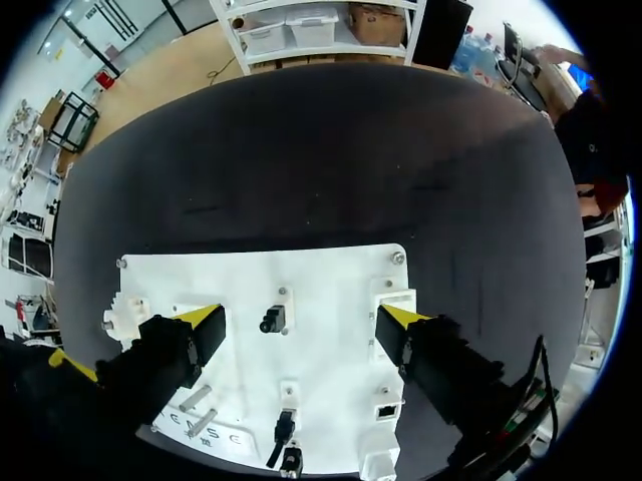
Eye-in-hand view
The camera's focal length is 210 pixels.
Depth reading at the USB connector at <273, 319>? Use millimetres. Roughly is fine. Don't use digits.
one hundred eighteen millimetres
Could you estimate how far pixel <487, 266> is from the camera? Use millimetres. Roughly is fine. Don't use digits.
one hundred forty-two millimetres
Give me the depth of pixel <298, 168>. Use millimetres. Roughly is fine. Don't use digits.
one hundred seventy-five millimetres
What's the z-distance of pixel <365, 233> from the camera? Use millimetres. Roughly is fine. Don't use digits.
one hundred sixty millimetres
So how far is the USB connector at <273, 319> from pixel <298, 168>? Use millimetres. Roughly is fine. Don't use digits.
one hundred twenty-one millimetres
